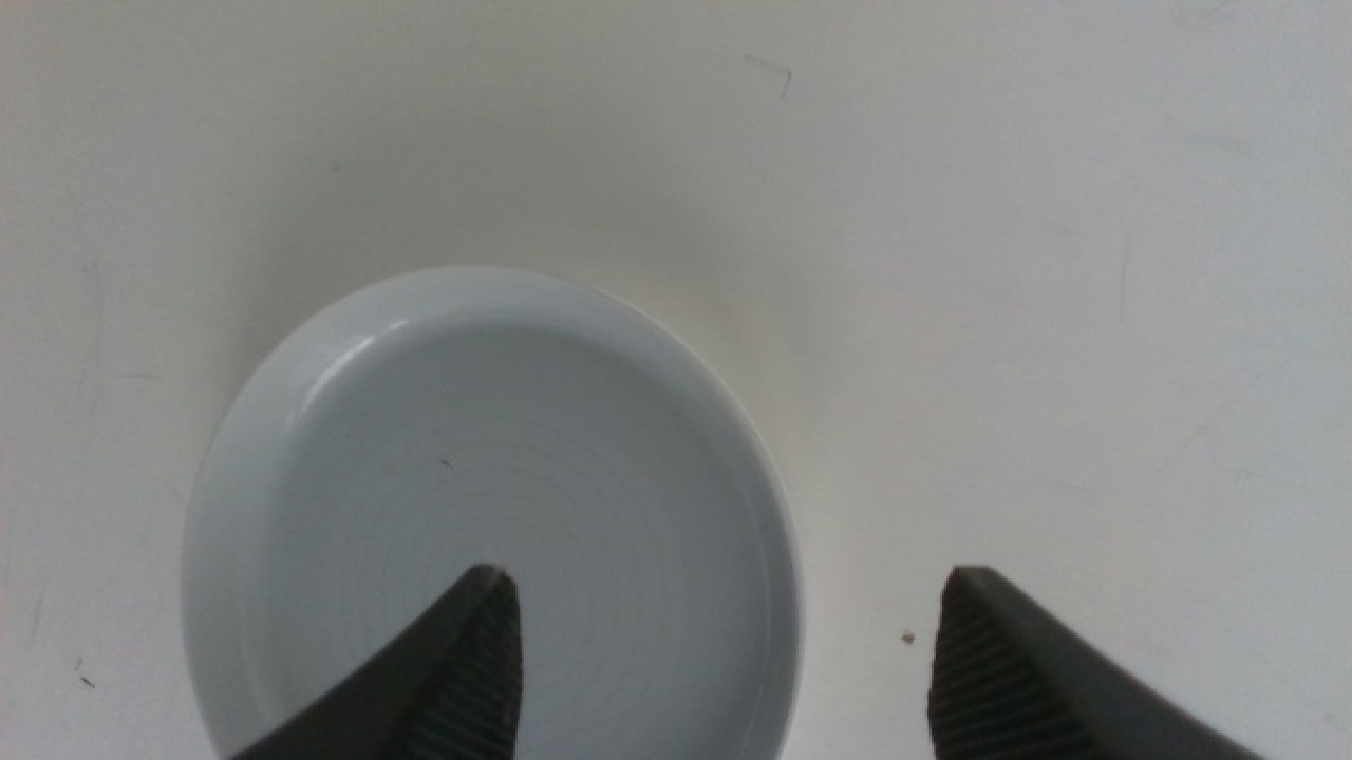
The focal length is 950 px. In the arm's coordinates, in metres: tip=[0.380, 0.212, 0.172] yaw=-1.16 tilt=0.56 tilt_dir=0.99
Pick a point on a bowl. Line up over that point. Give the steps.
Bowl: pixel (499, 526)
Going straight down, the gripper lands at: (877, 551)
Error right in the picture ≈ -0.102 m
Error up in the picture ≈ 0.005 m
Picture right, in the arm's axes = (cos(yaw), sin(yaw)) = (cos(-1.16), sin(-1.16)) = (0.399, -0.917)
Picture up, in the arm's axes = (-sin(yaw), cos(yaw)) = (0.917, 0.399)
Move = error right * picture right + error up * picture up = -0.102 * (0.399, -0.917) + 0.005 * (0.917, 0.399) = (-0.036, 0.096) m
New position = tip + move = (0.380, 0.212) + (-0.036, 0.096) = (0.344, 0.308) m
Distance to move = sqrt((-0.036)^2 + 0.096^2) = 0.103 m
Lined up to begin with (within 0.02 m)? 0.103 >= 0.02, so no
